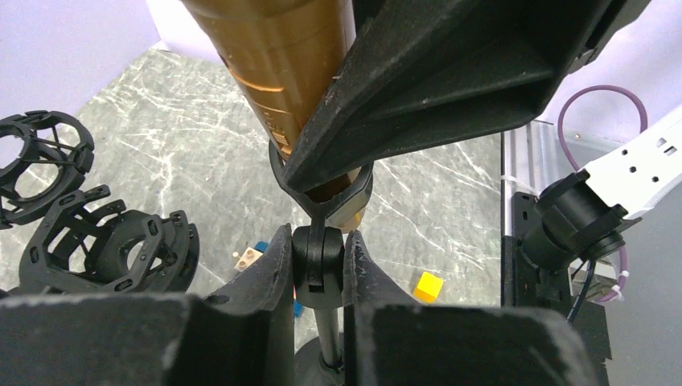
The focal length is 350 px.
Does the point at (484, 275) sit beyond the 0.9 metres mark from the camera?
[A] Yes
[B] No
B
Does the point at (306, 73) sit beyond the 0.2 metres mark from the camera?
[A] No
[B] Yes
A
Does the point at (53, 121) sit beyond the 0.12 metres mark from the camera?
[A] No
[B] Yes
B
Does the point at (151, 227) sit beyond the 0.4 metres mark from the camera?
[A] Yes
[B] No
B
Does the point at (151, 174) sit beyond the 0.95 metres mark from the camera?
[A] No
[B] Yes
A
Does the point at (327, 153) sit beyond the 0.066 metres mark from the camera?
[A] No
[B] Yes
B
